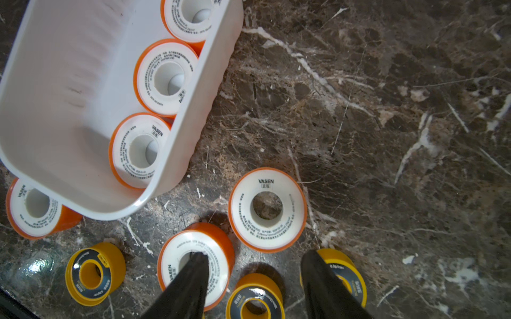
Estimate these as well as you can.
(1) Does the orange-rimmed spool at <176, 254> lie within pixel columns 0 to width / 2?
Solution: yes
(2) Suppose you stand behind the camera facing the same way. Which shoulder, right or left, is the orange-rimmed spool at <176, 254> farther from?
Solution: right
